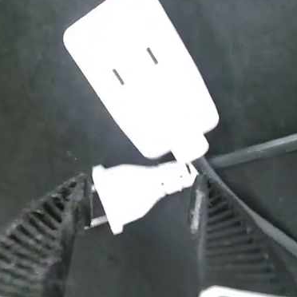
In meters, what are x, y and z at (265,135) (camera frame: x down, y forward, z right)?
(-0.005, 0.134, 0.041)

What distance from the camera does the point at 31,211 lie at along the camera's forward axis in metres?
0.11

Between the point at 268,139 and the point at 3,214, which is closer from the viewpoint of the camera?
the point at 268,139

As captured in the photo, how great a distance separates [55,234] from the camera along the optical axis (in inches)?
3.90

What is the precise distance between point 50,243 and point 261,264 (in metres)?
0.05

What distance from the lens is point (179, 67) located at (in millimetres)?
117

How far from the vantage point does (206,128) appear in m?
0.13

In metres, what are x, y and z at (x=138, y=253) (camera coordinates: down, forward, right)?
(0.045, 0.156, -0.004)

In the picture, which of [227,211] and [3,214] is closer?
[227,211]

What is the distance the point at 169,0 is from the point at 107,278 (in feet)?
0.39

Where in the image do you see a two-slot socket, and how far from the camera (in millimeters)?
(139, 73), 116 millimeters

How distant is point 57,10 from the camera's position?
0.407 ft

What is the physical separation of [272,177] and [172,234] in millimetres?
45

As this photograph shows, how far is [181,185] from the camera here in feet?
0.45

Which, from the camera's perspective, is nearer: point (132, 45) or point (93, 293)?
point (132, 45)

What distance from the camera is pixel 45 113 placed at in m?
0.14

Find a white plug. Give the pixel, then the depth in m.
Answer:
(131,196), 0.128 m

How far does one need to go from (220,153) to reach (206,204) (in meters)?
0.03

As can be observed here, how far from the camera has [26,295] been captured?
0.264ft
